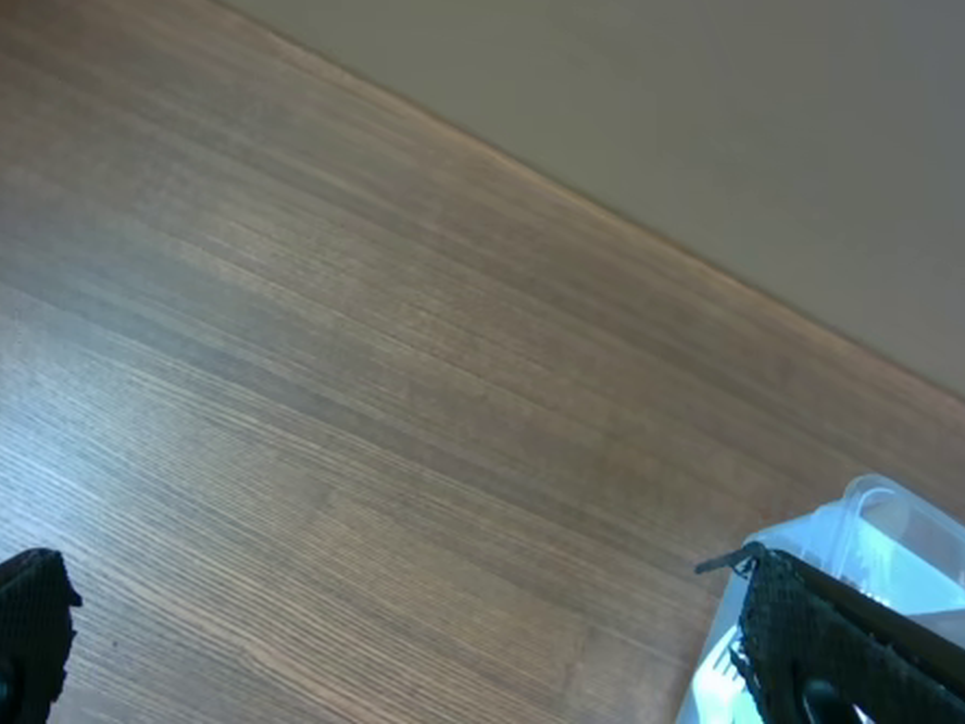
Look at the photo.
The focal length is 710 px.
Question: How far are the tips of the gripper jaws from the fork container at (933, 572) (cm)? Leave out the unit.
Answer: 41.6

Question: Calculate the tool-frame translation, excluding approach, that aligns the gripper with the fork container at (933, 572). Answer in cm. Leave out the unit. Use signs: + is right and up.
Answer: 28.6, -21.3

